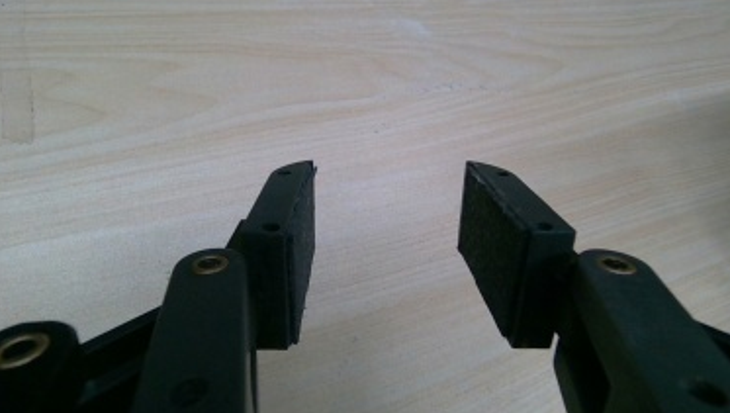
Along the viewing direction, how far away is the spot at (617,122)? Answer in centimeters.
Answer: The spot at (617,122) sits about 24.0 cm away.
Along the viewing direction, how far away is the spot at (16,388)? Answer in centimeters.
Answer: The spot at (16,388) sits about 5.2 cm away.
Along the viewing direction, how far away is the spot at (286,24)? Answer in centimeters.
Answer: The spot at (286,24) sits about 20.8 cm away.
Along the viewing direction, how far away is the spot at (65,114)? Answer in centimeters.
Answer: The spot at (65,114) sits about 15.8 cm away.
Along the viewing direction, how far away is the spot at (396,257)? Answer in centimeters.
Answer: The spot at (396,257) sits about 16.6 cm away.
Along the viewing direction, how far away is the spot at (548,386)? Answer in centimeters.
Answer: The spot at (548,386) sits about 15.8 cm away.
